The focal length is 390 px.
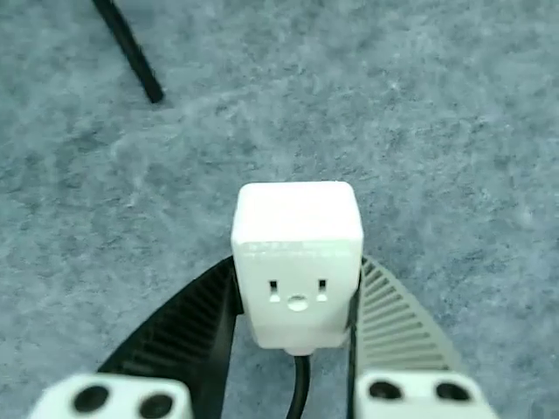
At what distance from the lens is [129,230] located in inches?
5.62

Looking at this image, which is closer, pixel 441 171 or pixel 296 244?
pixel 296 244

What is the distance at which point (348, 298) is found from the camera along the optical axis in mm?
115

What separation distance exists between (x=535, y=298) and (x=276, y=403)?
11.3 cm

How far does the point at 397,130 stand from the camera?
0.135 m

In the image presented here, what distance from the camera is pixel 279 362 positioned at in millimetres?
161

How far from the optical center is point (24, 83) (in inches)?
5.00

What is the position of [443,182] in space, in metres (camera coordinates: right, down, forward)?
(0.058, -0.010, 0.141)

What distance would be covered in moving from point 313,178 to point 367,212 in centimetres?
2.4

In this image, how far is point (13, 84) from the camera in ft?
0.416

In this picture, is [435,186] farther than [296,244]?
Yes

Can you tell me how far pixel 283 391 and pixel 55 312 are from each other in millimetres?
96

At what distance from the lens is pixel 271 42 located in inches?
4.98

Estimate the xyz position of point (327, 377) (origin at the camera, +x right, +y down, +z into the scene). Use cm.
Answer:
(2.0, 7.0, 16.4)

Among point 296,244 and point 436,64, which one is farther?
point 436,64

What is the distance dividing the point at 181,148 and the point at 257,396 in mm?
107

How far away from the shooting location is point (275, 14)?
124mm

